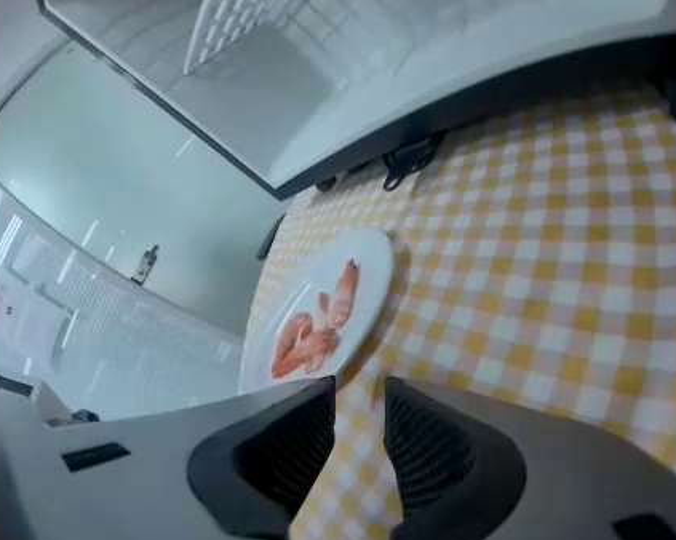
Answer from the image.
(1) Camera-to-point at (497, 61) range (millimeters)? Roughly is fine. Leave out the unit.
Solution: 87
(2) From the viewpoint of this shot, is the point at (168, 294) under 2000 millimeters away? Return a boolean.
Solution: true
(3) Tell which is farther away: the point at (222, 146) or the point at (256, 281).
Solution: point at (256, 281)
